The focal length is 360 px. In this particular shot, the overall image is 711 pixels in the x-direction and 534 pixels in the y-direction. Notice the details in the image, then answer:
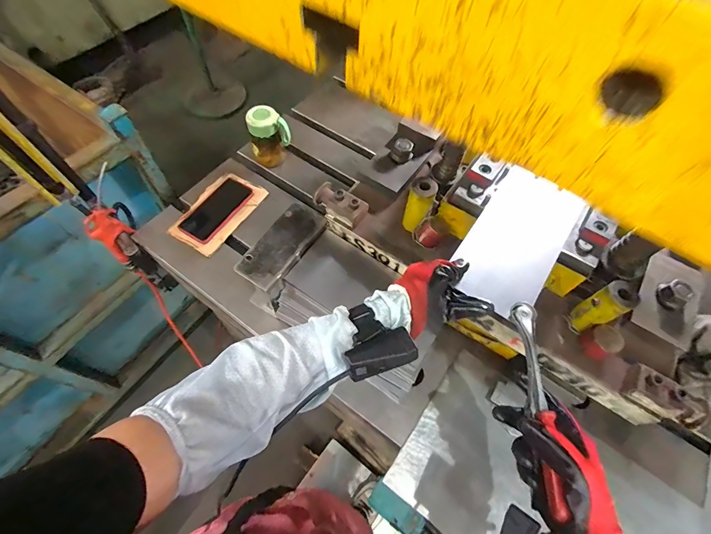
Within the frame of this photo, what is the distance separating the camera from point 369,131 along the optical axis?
3.211ft

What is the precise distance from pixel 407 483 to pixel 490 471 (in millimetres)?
130

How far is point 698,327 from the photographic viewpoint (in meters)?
0.64

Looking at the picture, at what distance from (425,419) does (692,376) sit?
478mm

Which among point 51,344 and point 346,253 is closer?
point 346,253

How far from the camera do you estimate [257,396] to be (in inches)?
13.60

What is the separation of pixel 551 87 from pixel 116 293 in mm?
1313

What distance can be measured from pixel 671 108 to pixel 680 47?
2.2 centimetres

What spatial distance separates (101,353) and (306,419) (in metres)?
0.79

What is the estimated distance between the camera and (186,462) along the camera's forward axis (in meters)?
0.27

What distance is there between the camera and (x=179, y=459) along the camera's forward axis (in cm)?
27.0

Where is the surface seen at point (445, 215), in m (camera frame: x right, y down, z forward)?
(0.147, -0.084, 0.578)

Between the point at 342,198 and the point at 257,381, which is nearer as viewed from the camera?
the point at 257,381

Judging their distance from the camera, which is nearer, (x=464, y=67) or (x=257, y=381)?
(x=464, y=67)

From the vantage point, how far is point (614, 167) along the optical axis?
162 millimetres

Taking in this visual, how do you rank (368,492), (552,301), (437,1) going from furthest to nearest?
(368,492), (552,301), (437,1)

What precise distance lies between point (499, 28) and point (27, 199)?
0.97 metres

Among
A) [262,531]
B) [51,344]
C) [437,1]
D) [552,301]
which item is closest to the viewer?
[437,1]

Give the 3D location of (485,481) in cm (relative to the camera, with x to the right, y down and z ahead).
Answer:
(19.8, 32.8, 54.3)

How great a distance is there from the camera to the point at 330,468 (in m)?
1.28

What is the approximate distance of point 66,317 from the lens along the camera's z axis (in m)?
1.05

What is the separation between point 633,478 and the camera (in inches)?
23.16

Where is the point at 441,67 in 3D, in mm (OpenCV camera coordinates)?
(43, -99, 177)
